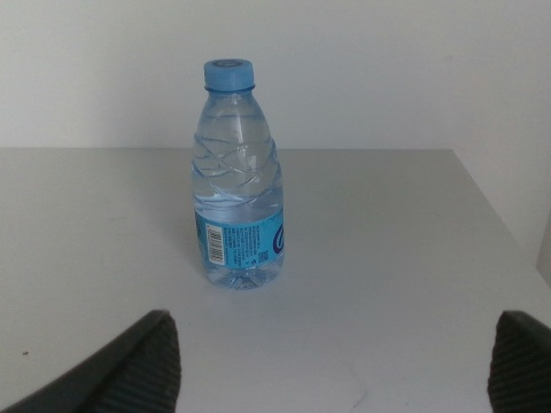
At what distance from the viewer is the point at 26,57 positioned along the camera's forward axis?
60.8cm

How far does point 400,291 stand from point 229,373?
0.154 meters

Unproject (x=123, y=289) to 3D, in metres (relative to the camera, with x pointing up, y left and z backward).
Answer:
(-0.065, 0.119, -0.418)

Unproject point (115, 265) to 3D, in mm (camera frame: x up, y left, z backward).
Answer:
(-49, 133, -446)

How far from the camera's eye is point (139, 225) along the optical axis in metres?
0.504

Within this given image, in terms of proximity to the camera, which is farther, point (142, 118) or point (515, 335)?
point (142, 118)

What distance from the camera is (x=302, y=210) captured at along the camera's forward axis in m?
0.528

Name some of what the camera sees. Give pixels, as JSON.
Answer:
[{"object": "water bottle", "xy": [235, 188]}]

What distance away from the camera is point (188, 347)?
1.187 feet

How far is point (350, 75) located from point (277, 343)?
0.372m

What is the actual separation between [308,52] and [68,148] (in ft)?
1.034

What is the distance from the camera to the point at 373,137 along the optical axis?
2.170 feet

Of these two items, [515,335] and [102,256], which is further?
[102,256]

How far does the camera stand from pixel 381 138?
2.173 feet

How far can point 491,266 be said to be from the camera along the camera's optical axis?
0.441m

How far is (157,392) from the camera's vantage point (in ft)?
0.346

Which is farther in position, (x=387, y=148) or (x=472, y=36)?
(x=387, y=148)

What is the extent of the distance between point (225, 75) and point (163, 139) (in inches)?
13.42
